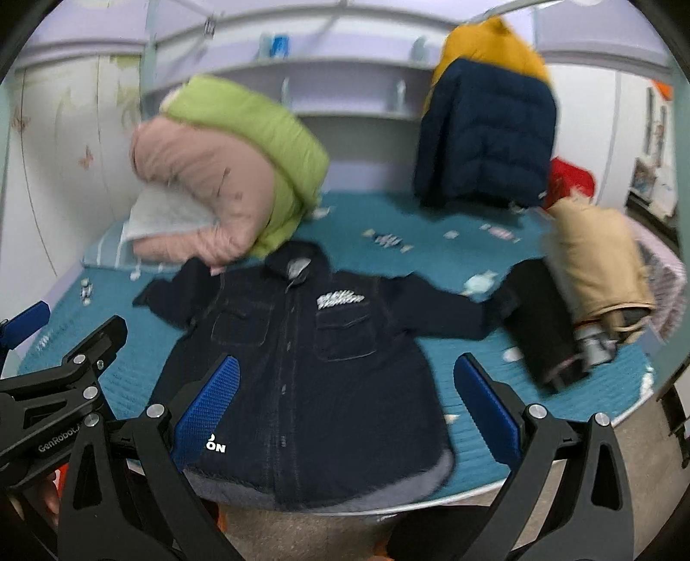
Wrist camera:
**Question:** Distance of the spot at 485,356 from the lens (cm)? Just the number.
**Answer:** 48.9

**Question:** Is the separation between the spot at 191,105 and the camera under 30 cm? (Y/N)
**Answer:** N

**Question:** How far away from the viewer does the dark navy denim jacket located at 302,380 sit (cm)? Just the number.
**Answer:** 44.4

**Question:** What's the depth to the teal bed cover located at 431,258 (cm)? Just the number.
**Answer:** 78.0

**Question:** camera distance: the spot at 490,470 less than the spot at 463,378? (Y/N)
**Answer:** N

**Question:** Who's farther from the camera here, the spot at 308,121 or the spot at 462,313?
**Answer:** spot at 308,121

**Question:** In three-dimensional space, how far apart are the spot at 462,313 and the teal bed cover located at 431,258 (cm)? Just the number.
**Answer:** 24.8

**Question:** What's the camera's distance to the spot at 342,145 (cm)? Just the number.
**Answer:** 108.9

